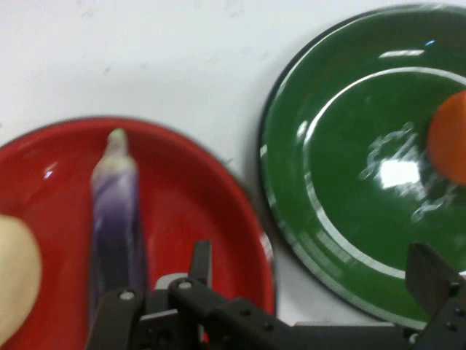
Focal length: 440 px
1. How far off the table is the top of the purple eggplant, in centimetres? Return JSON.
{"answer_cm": 3.7}
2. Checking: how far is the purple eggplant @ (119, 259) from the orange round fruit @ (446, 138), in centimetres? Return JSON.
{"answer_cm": 21.9}
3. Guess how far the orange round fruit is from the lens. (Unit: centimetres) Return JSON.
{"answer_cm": 28.3}
